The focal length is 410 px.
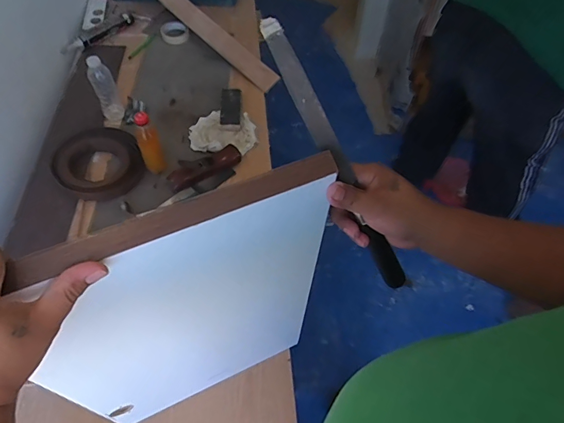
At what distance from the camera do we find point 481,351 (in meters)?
0.29

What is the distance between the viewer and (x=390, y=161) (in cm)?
183.8

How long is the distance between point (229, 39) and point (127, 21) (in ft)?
1.34

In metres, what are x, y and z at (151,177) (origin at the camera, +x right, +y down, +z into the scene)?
(-0.333, -0.088, 1.059)

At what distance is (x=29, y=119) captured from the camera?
1147 mm

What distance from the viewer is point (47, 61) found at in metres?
1.24

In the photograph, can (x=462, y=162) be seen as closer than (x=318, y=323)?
No

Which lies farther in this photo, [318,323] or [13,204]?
[318,323]

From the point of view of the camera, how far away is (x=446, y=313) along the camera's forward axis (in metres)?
1.45

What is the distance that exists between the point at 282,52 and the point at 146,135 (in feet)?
2.29

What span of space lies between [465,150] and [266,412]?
1.31 m

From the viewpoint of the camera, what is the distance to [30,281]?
1.025 ft

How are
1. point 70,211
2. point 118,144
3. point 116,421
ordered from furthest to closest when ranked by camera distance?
1. point 118,144
2. point 70,211
3. point 116,421

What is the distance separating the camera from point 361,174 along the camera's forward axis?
1.372 ft

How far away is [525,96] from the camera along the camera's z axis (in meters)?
1.06

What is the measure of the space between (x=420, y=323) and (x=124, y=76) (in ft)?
4.23

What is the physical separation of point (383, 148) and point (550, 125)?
80.0cm

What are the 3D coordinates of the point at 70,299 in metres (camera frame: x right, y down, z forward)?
(-0.158, 0.066, 0.309)

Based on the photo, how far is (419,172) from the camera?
1.83 metres

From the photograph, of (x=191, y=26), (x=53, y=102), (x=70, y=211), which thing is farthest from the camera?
(x=191, y=26)

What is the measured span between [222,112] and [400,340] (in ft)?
3.21

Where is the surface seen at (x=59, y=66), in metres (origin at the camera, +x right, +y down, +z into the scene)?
(-0.695, -0.453, 1.292)

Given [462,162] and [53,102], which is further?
[462,162]
